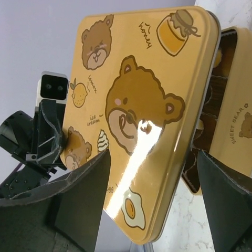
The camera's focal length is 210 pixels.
Looking at this frame, should the TCP go left to align with the lid seen at (170,136)? Return JSON.
Answer:
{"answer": false}
